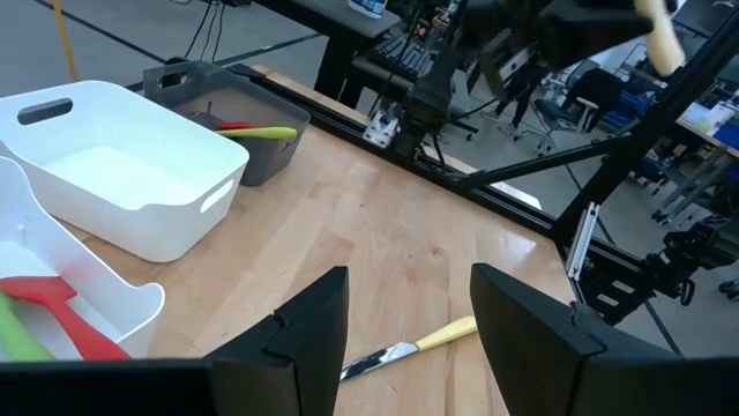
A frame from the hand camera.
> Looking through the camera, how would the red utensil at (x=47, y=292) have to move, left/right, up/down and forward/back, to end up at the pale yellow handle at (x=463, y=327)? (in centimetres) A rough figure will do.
33 centimetres to the right / 8 centimetres down / 18 centimetres forward
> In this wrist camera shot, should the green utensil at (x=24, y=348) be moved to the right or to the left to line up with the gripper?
Right
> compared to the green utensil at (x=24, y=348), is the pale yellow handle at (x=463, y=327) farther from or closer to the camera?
Farther
